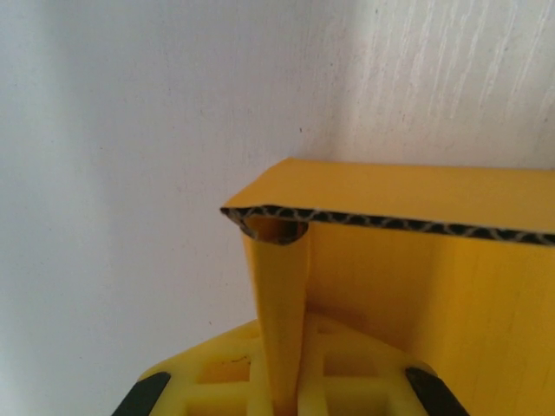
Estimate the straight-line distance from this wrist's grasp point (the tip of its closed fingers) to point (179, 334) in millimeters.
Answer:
53

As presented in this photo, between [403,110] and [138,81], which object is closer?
[403,110]

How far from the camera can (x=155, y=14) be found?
8.5 centimetres

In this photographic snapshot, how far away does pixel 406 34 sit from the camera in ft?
0.219

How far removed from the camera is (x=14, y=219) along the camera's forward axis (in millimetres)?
140

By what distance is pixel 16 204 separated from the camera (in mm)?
136

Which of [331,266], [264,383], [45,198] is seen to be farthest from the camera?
[45,198]

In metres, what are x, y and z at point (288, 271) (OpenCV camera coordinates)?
(0.002, 0.010, 0.056)

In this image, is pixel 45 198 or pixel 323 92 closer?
pixel 323 92

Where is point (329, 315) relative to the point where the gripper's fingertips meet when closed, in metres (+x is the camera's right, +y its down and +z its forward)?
(0.014, -0.003, 0.007)

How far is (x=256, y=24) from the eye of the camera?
7.7 centimetres

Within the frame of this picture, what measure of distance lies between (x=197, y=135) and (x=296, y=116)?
0.095 feet

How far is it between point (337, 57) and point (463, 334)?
0.077m

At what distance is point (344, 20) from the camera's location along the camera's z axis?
7.0cm

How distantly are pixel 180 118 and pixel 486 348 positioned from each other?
0.102 meters

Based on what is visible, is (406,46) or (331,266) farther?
(331,266)

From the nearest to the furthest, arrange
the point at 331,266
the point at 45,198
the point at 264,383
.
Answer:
the point at 264,383 → the point at 331,266 → the point at 45,198

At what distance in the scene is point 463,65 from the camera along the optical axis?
6.5cm

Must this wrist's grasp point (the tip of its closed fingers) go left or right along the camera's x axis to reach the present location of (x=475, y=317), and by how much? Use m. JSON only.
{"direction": "right", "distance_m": 0.049}

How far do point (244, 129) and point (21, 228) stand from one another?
0.379ft

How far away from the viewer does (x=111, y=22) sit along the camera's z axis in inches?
3.54

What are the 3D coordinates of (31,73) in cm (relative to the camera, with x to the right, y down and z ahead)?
(-7.7, -4.3, 10.7)

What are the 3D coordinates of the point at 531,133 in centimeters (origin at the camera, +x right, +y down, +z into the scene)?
(5.0, -1.4, 6.5)

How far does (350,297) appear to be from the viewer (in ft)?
0.314

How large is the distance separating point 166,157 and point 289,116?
4.0 centimetres

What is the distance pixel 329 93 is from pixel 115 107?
0.064 metres

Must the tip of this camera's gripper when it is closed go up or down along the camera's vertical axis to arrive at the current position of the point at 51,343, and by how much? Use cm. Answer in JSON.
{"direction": "down", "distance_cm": 3.3}
